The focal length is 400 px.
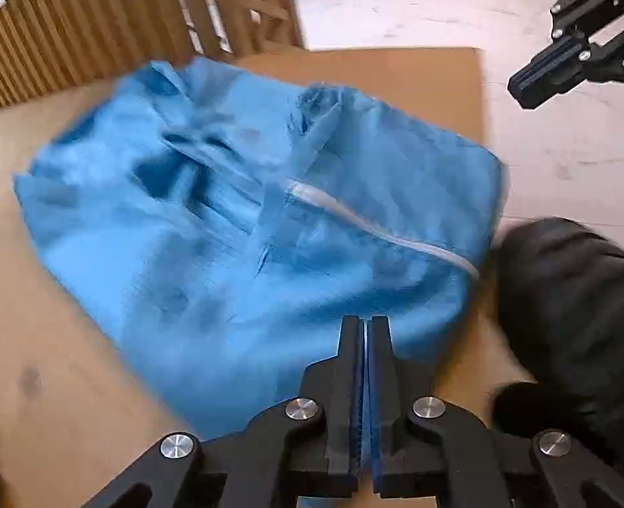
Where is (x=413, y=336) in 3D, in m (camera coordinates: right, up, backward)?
(0.044, -0.037, -0.173)

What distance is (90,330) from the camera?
0.247 meters

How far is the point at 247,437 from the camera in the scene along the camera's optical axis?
76mm

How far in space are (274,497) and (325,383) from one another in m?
0.040

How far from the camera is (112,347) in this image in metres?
0.236

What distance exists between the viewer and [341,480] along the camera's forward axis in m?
0.069

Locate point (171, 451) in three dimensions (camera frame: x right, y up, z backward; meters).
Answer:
(-0.029, -0.040, -0.072)

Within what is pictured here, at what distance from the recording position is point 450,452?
0.066m

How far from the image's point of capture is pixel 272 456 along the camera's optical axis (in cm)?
6.9

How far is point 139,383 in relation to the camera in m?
0.217

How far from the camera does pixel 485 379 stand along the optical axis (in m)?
0.177
